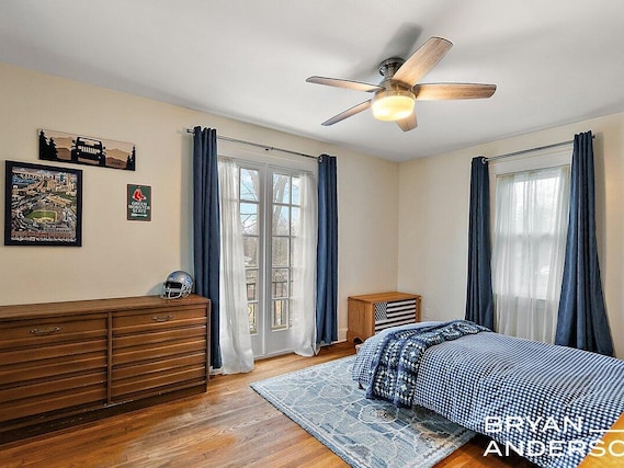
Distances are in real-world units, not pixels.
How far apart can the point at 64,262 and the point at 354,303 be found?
3116 mm

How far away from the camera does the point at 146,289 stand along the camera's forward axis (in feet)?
10.1

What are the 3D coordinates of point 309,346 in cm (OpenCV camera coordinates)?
(-3, 131, 402)

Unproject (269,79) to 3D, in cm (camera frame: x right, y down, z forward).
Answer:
(-33, -119, 266)

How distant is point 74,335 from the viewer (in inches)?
94.8

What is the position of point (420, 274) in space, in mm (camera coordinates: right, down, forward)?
(1513, 566, 4838)

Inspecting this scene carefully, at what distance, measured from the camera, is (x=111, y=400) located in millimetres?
2539

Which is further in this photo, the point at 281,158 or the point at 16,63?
the point at 281,158

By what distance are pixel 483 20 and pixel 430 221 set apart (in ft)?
9.99

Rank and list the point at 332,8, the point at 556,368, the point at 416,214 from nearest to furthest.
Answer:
the point at 332,8
the point at 556,368
the point at 416,214

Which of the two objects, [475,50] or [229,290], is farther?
[229,290]

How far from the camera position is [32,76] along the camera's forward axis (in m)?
2.59

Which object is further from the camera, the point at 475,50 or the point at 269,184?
the point at 269,184

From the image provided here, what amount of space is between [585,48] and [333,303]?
127 inches

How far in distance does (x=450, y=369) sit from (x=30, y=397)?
2781 mm

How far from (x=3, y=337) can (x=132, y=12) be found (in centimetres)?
214

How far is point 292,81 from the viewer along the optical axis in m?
2.69

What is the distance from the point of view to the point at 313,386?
312cm

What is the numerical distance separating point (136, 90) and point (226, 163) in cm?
99

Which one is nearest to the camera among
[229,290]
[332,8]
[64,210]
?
[332,8]

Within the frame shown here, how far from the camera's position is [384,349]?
8.87 ft

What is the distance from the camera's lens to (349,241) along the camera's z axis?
460 centimetres

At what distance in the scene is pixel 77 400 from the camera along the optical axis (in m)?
2.42
